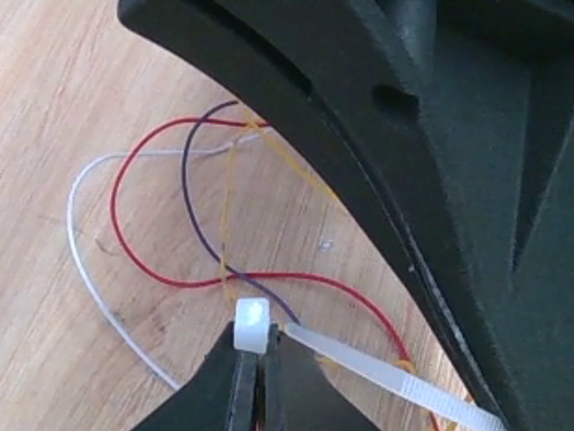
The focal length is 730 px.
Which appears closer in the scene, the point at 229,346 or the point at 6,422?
the point at 229,346

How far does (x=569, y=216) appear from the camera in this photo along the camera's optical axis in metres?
0.147

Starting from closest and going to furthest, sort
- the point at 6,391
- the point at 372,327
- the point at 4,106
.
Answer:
the point at 372,327 → the point at 6,391 → the point at 4,106

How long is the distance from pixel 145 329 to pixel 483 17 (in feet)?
0.670

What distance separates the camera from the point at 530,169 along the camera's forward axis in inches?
5.50

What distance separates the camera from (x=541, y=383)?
5.57 inches

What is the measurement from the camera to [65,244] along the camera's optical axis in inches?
13.36

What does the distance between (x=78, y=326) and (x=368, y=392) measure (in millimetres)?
130

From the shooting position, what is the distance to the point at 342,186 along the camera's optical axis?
144 mm

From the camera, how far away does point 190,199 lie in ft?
1.099

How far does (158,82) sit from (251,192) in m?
0.112

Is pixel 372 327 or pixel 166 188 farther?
pixel 166 188

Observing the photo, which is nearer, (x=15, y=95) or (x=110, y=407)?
(x=110, y=407)

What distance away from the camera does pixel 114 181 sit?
359mm

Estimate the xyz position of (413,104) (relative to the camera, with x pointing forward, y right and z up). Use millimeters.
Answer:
(118, 20, 17)

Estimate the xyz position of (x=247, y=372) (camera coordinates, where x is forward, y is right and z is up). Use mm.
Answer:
(110, -6, -24)

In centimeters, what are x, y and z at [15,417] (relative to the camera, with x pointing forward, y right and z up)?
(28.2, -10.8, -8.1)

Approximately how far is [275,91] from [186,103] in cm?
25.6

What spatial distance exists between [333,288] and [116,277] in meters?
0.100

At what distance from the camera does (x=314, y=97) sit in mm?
131

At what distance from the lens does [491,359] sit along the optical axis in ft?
0.450

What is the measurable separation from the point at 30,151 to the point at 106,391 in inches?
6.75

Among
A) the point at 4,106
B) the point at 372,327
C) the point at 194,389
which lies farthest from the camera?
the point at 4,106
